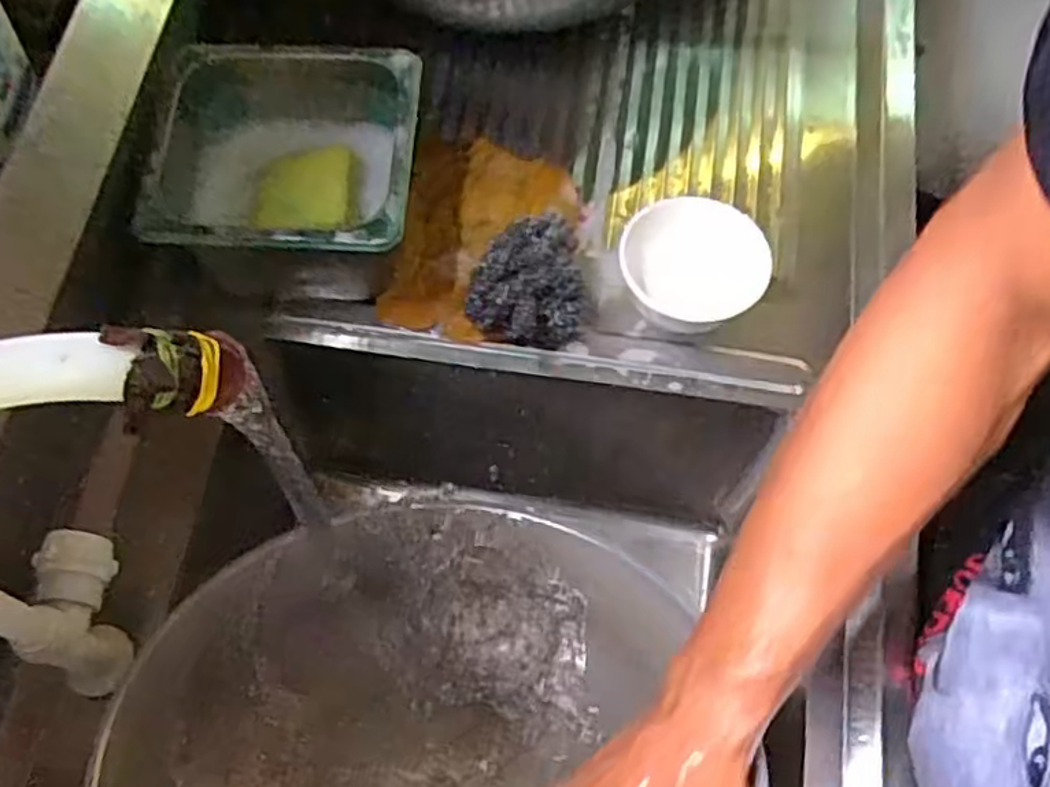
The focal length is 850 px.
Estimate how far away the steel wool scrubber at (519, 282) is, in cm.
59.1
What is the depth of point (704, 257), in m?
0.566
